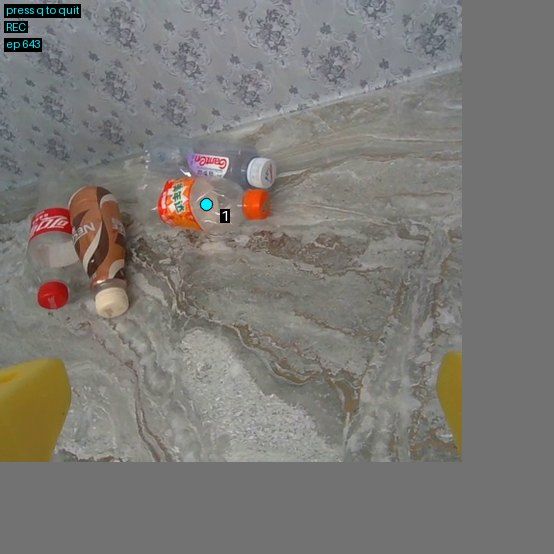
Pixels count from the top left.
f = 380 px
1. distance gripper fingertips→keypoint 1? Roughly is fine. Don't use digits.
twenty-nine centimetres
